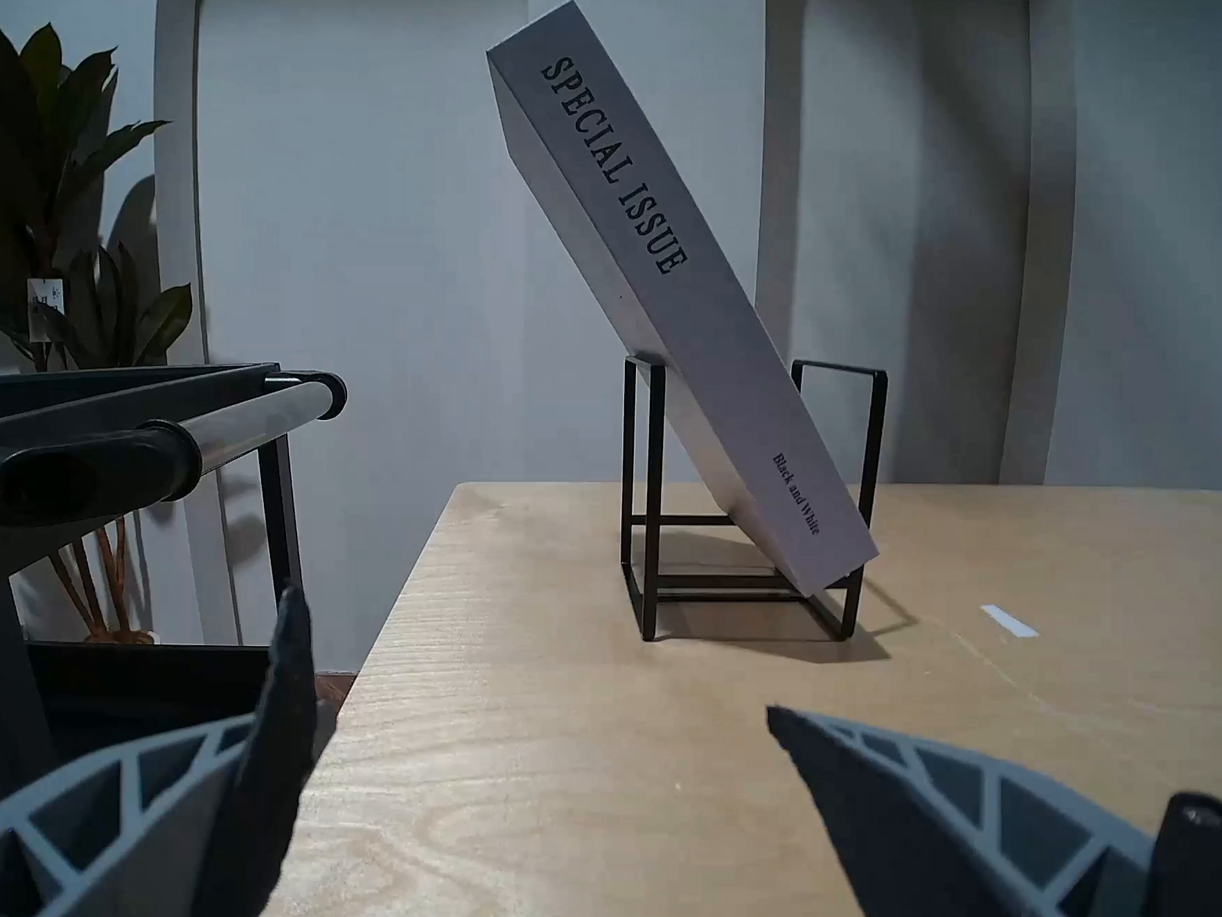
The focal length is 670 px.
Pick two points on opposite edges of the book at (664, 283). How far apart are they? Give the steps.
Real span: about 26.9 cm
Endpoints: (516, 33), (841, 579)
Span in the image = sqrt((841 - 516)^2 + (579 - 33)^2) = 635 px
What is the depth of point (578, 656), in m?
0.33
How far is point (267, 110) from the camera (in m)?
1.46
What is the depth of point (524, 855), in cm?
20.7
